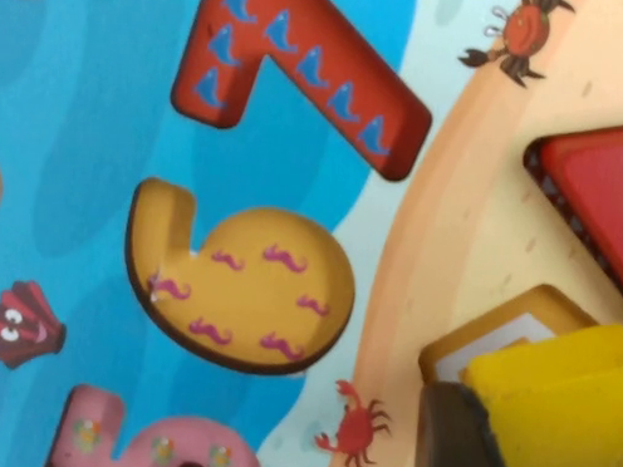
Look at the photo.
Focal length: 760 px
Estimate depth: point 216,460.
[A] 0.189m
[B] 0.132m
[B]
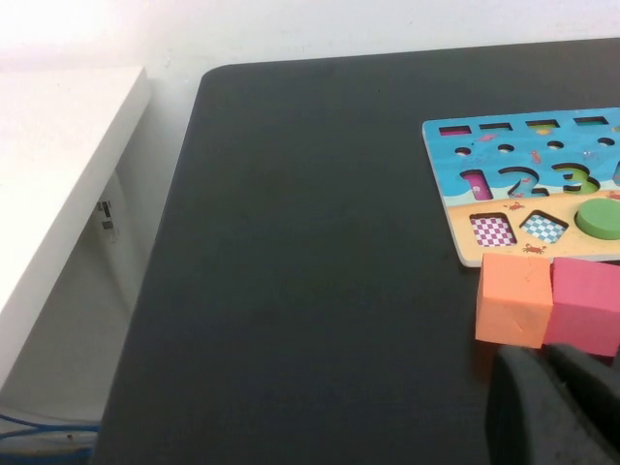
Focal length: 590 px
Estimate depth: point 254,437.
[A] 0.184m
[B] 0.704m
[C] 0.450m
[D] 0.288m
[D]
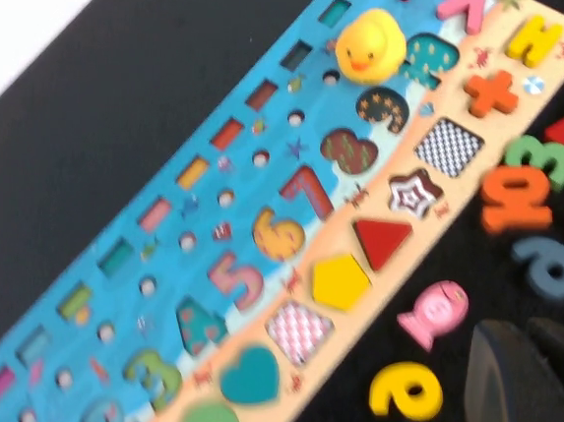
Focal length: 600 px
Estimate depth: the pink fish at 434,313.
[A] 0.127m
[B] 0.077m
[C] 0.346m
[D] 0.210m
[C]
